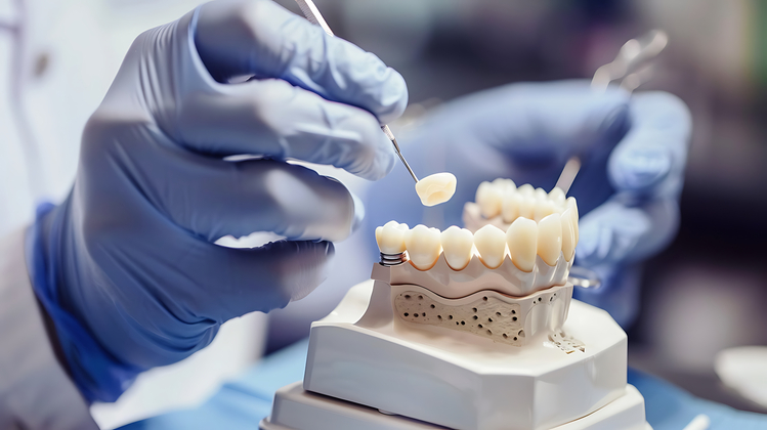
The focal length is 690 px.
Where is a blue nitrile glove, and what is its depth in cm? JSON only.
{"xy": [539, 158], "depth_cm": 30.5}
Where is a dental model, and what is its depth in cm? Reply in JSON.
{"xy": [486, 263], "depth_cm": 16.1}
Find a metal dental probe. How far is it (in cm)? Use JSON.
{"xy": [599, 83], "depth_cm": 29.3}
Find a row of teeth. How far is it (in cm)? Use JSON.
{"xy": [486, 241], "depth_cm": 16.1}
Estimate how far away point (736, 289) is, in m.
0.28
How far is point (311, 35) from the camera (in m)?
0.16
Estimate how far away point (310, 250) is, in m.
0.18
